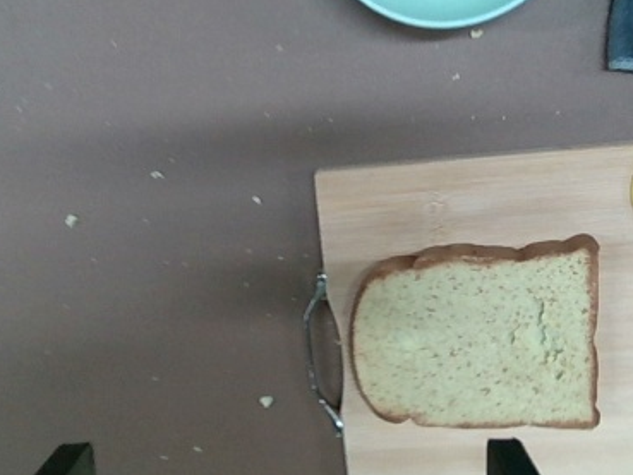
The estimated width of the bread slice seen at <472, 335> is 145 millimeters.
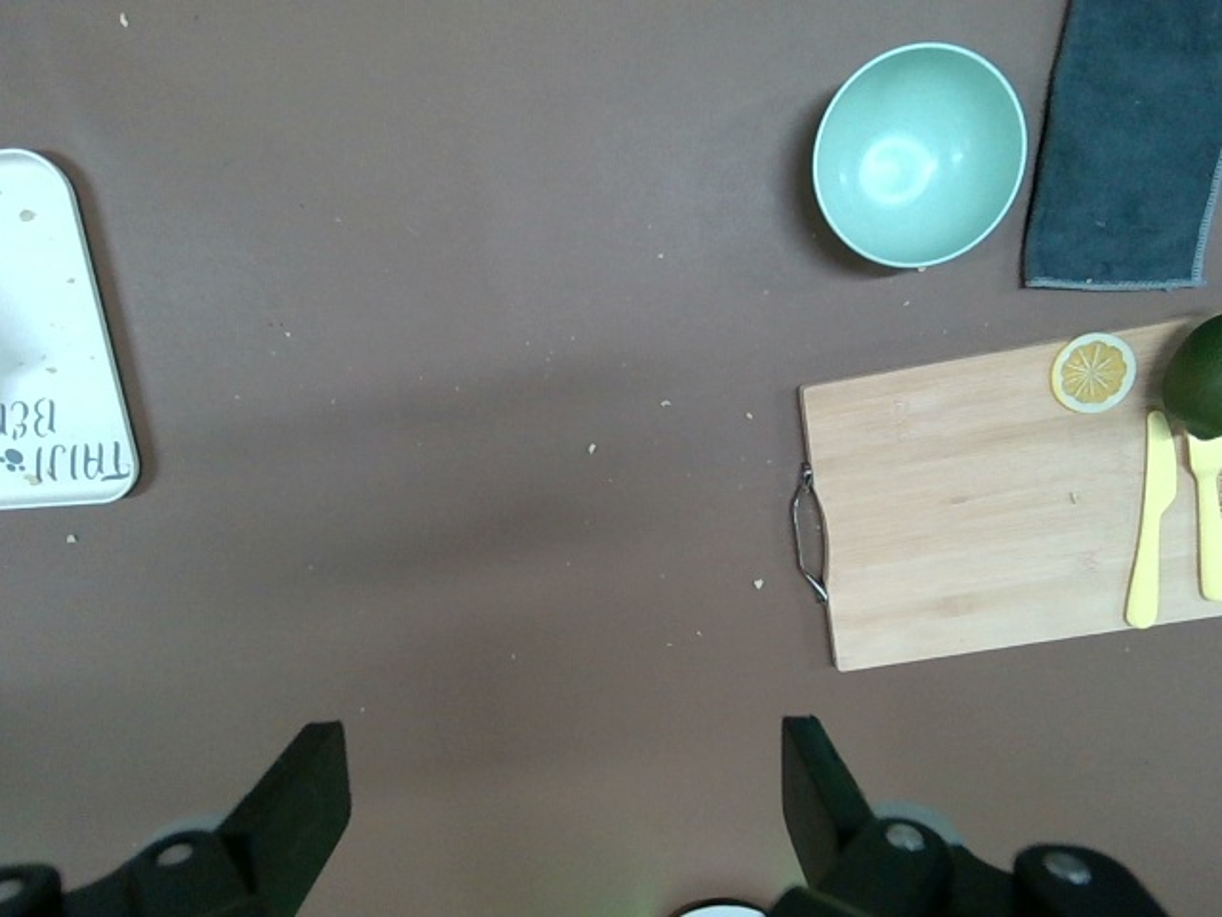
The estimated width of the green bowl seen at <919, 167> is 131 millimeters.
